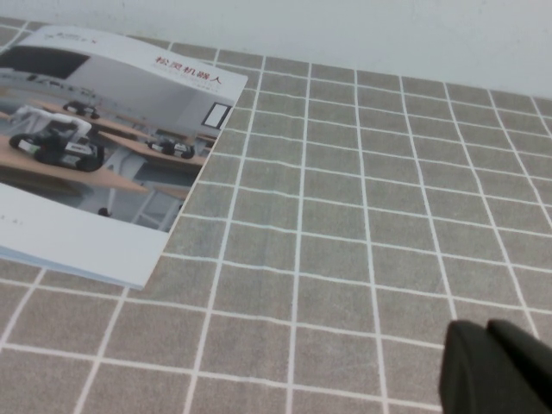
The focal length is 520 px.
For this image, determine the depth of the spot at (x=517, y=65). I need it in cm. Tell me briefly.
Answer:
The spot at (x=517, y=65) has a depth from the camera of 55.5 cm.
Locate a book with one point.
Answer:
(x=103, y=155)
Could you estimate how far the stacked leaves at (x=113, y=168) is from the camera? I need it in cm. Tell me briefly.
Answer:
No stacked leaves in view, so I can't say.
